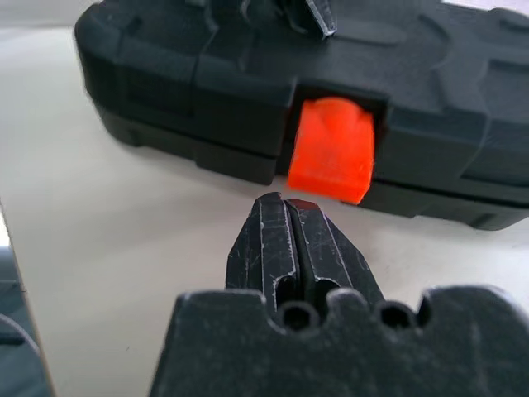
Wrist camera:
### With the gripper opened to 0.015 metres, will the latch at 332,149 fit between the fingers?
nope

